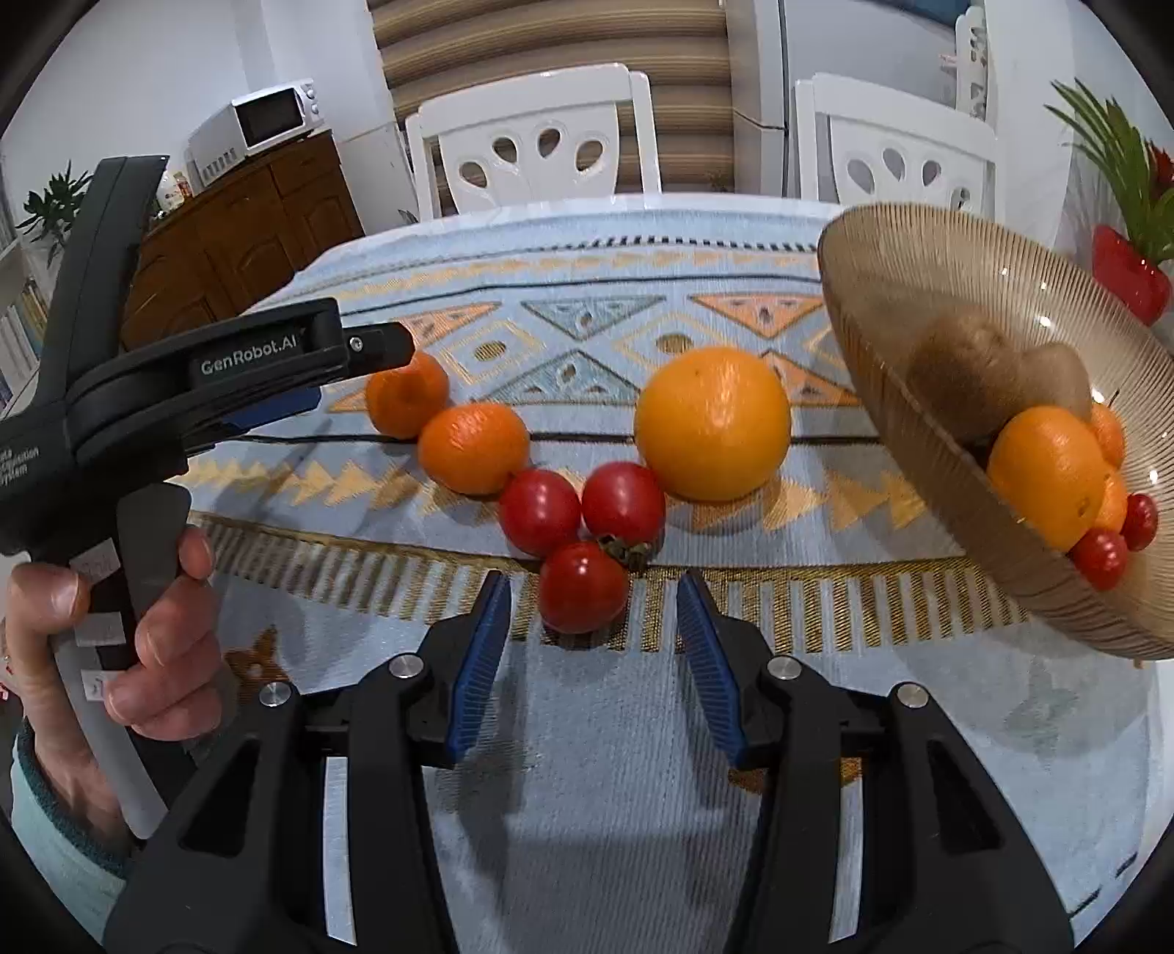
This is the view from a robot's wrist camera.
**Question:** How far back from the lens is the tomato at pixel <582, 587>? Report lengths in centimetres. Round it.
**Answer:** 13 cm

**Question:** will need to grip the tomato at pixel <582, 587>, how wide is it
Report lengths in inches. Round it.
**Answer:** 1 in

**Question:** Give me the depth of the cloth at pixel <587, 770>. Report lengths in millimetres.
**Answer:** 111 mm

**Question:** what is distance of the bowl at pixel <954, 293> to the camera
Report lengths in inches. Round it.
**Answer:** 8 in

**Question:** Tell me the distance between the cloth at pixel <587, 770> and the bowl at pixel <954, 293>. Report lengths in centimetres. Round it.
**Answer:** 31 cm

